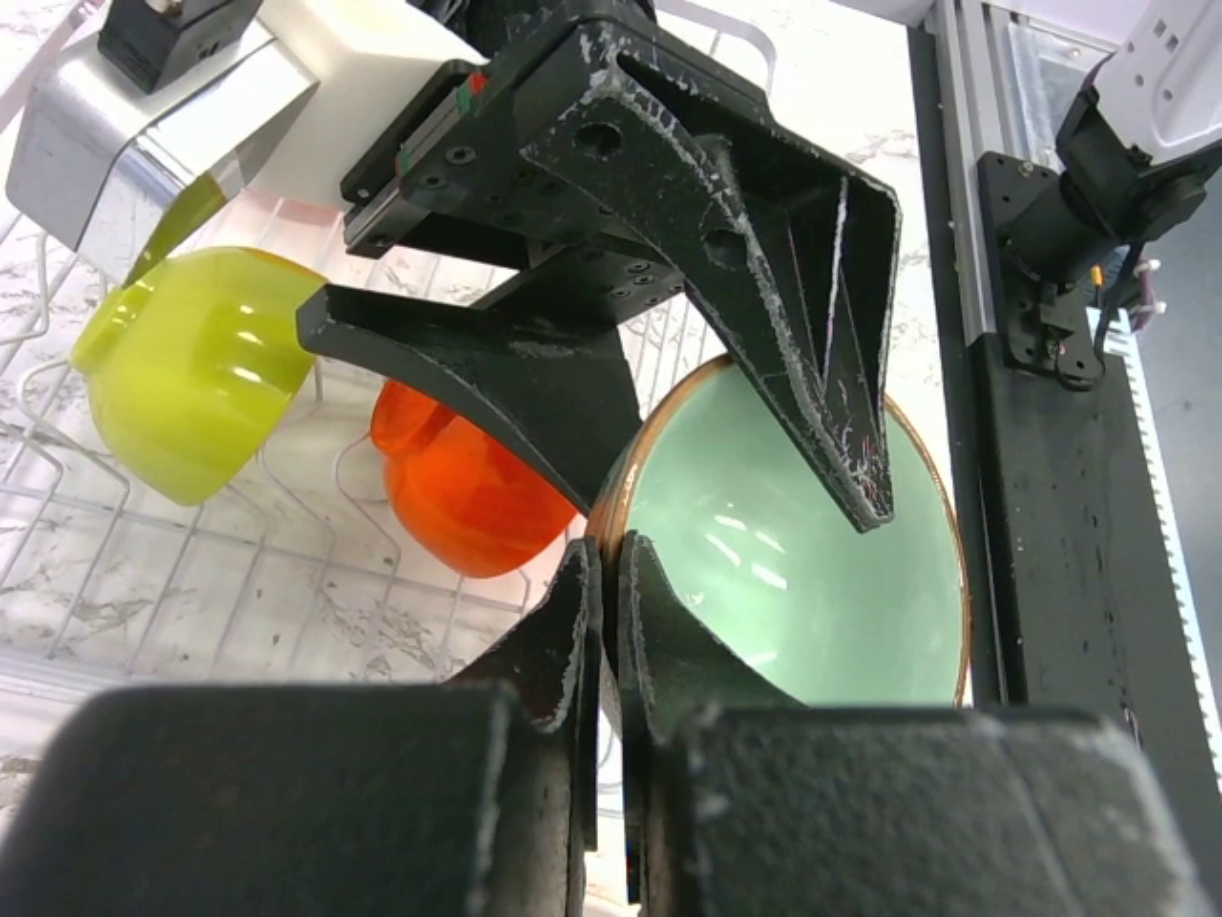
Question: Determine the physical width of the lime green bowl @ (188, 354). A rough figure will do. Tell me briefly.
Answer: 8 cm, roughly.

